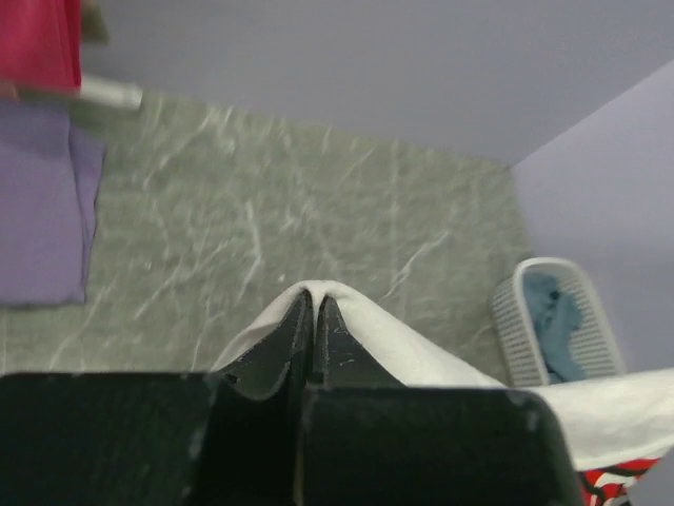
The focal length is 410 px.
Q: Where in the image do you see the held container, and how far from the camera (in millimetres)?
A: not visible
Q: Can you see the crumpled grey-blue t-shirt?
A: yes
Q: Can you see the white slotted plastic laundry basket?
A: yes
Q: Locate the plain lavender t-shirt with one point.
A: column 37, row 211
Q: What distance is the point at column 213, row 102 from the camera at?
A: 647 millimetres
